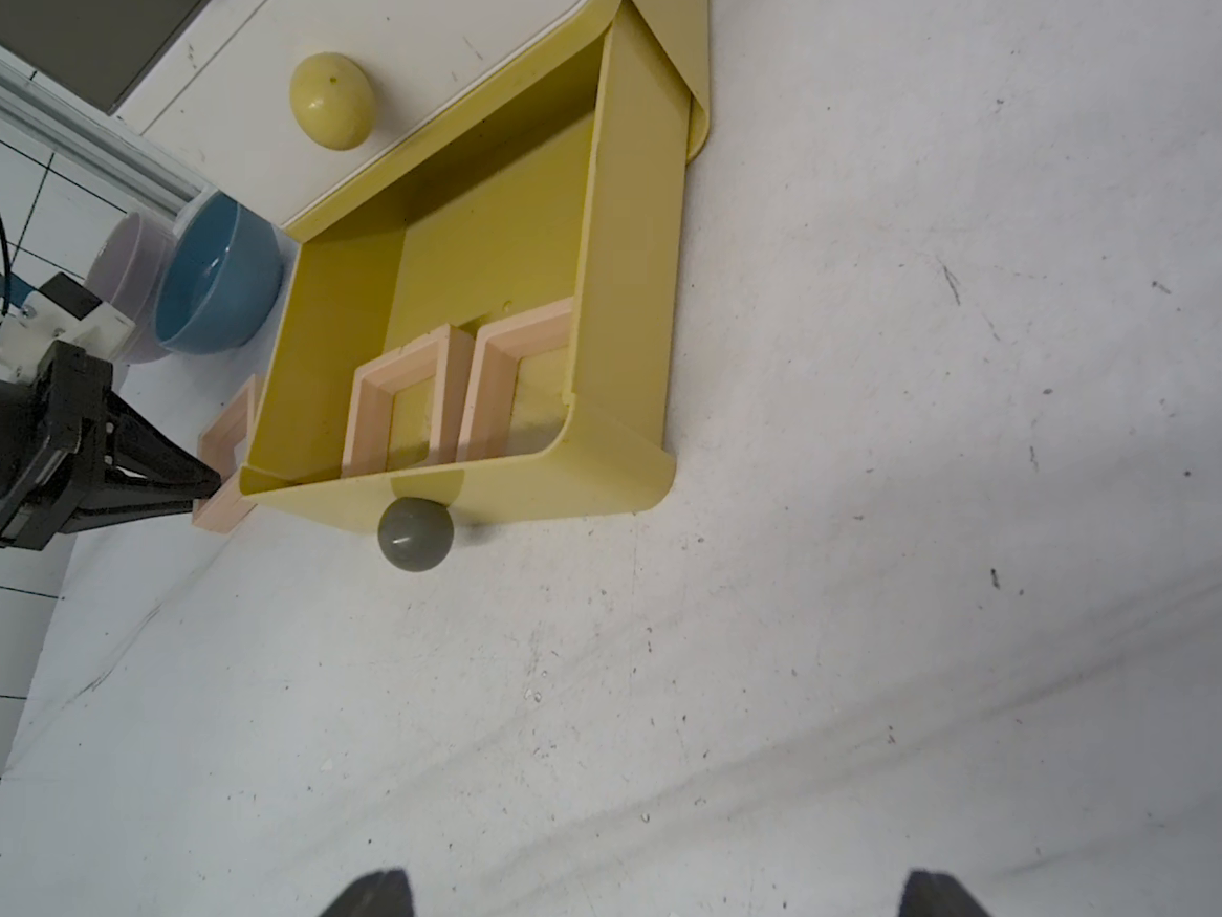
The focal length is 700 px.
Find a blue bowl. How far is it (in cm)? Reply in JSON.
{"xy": [222, 281], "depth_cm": 46.5}
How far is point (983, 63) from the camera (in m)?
0.23
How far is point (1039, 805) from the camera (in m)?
0.17
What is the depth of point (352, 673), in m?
0.33
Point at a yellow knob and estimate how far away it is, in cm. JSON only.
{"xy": [327, 84], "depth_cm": 24.4}
